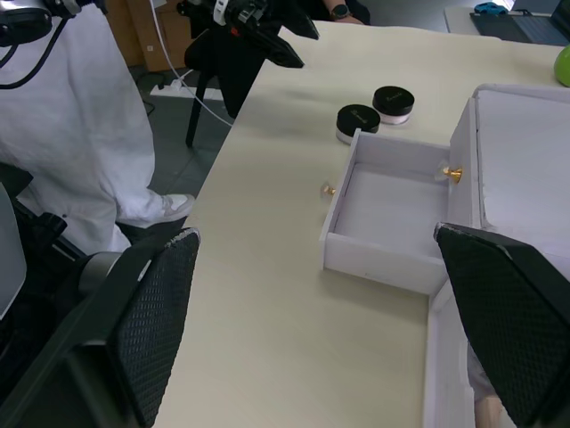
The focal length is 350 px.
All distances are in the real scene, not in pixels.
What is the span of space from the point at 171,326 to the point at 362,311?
0.770 ft

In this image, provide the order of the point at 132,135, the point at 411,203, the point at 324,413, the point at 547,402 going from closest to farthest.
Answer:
the point at 547,402 < the point at 324,413 < the point at 411,203 < the point at 132,135

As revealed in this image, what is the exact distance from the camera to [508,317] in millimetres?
71

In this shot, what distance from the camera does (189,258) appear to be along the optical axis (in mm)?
94

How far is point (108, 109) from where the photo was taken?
846 millimetres

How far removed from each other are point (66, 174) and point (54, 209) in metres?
0.105

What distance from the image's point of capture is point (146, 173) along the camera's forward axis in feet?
3.520

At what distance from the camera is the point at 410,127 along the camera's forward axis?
0.445 m

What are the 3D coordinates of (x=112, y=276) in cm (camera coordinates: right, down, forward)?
(-3.4, 1.3, 6.8)

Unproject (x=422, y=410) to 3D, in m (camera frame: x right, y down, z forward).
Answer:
(0.095, 0.139, 0.241)

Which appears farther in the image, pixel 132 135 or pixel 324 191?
pixel 132 135

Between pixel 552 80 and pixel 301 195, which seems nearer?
pixel 301 195

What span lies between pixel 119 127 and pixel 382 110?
727mm

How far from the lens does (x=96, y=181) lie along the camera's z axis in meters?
0.890

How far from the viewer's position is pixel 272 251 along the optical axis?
0.324m

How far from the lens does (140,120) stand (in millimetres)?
949

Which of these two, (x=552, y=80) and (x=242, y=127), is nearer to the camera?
(x=242, y=127)

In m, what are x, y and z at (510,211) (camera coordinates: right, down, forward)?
(0.133, 0.001, 0.205)

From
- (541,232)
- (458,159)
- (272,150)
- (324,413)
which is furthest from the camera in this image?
(272,150)

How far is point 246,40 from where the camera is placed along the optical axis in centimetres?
41.2

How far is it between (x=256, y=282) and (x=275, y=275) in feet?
0.057

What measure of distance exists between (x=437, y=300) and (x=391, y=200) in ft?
0.396

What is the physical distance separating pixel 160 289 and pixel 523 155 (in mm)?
254
